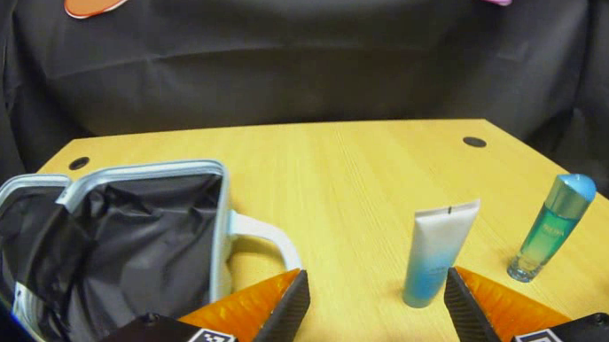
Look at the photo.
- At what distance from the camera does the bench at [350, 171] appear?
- 16.3in
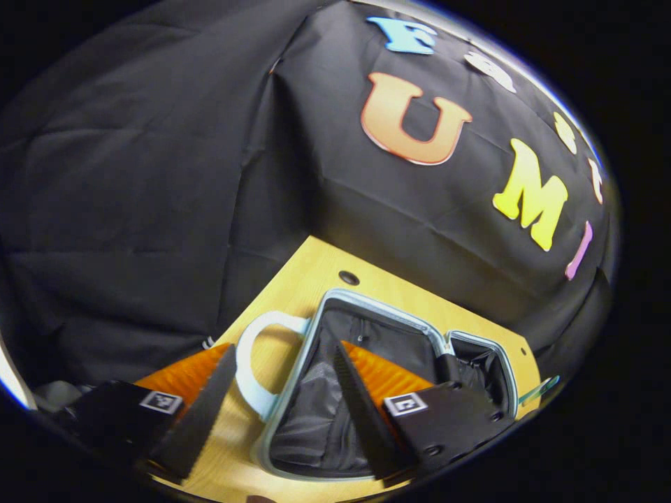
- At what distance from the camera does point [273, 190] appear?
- 22.7in
